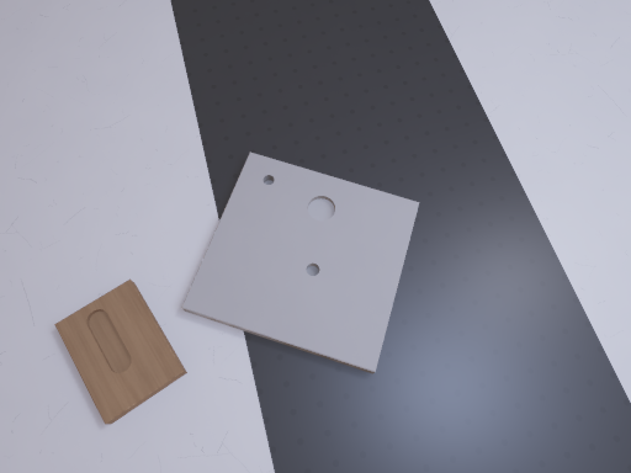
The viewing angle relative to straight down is 22°.
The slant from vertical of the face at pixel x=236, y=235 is 90°.
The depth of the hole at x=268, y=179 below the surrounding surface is 7 millimeters.
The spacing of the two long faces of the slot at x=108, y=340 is 12 millimeters.
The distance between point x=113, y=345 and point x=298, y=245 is 118 millimeters.
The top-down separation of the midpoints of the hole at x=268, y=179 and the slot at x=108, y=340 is 132 millimeters.
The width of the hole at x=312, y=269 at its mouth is 8 millimeters.
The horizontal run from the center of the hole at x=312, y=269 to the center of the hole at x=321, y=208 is 41 millimeters.
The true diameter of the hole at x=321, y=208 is 17 millimeters.
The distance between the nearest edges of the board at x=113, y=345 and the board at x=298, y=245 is 16 millimeters.
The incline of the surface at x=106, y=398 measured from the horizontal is 0°.
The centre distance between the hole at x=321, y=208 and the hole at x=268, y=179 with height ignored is 39 millimeters.
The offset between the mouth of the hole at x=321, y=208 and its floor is 4 millimeters.
